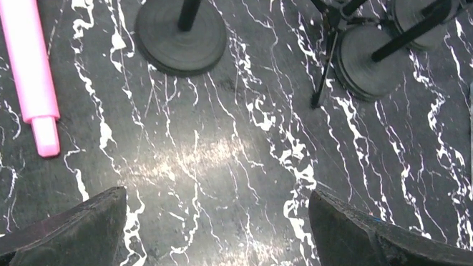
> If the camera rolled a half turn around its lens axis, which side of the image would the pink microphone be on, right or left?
Right
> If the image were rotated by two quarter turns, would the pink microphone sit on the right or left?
Right
